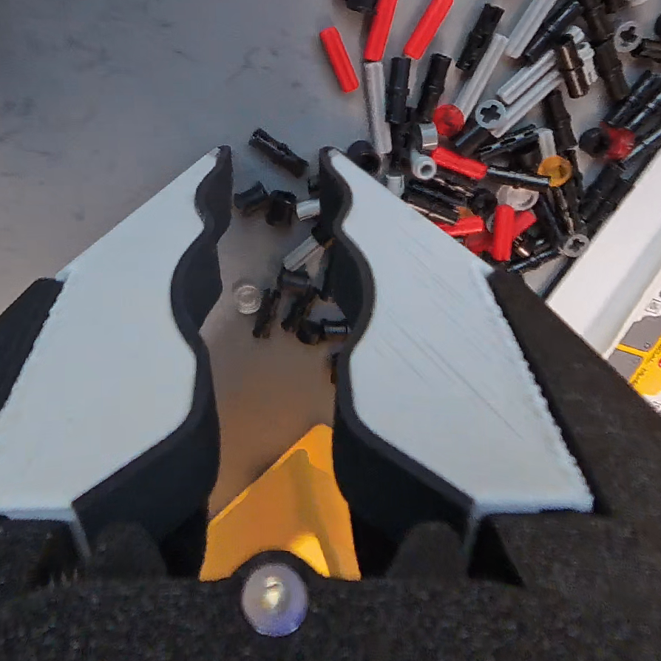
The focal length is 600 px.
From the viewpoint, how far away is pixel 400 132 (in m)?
0.146

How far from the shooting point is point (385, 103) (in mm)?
141

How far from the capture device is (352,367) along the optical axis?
81 millimetres

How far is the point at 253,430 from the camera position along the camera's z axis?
20.8 centimetres

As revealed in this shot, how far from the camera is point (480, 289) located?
0.313 ft

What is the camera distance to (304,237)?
6.52 inches

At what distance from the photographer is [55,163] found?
0.140 m

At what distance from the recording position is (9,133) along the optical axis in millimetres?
133
